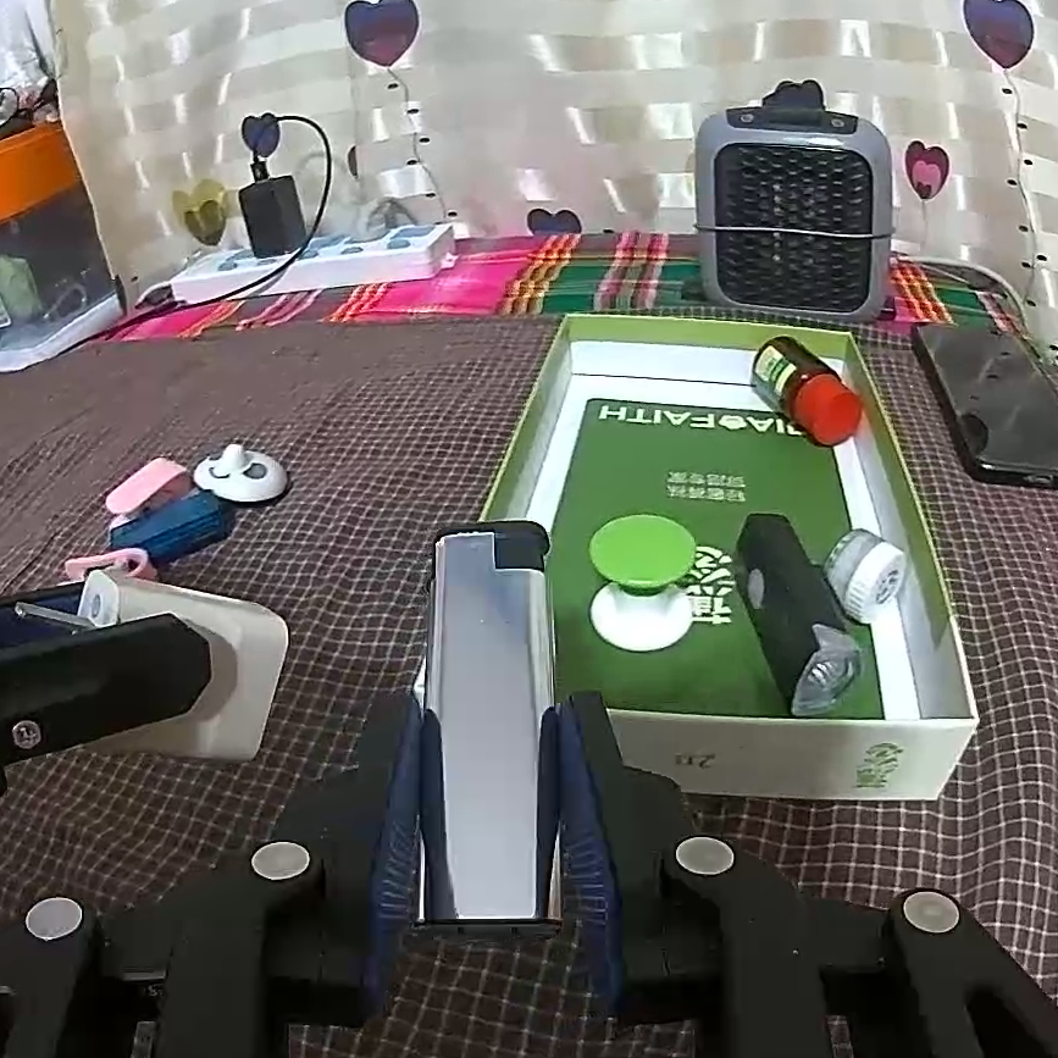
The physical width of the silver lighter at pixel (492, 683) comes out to 19 millimetres.
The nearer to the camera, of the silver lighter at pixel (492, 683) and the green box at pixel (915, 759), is the silver lighter.
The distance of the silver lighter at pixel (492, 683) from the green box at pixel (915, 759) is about 121 millimetres.
